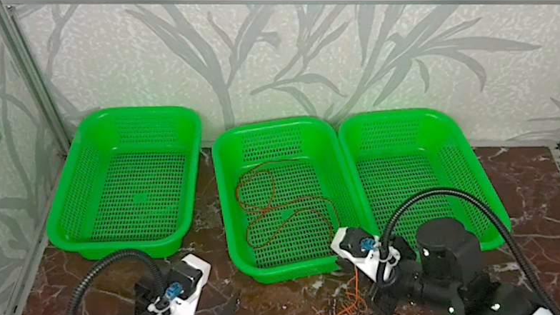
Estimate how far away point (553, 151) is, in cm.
125.3
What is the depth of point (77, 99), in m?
1.171
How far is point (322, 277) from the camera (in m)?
1.011
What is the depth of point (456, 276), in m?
0.607
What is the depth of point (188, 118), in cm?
118.6
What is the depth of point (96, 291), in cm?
99.7
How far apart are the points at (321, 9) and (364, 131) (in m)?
0.286
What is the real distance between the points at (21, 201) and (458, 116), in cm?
99.1
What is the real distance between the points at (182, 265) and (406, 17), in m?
0.709
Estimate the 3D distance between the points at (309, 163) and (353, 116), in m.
0.149
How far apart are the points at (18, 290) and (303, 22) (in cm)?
78.2
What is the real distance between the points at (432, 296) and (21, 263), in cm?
85.6
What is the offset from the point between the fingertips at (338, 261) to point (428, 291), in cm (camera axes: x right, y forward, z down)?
10.2, -12.6, 2.0
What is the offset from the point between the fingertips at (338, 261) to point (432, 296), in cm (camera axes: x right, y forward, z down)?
10.6, -13.0, 2.5
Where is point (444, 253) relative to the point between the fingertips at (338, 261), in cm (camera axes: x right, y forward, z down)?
10.5, -18.3, -3.4
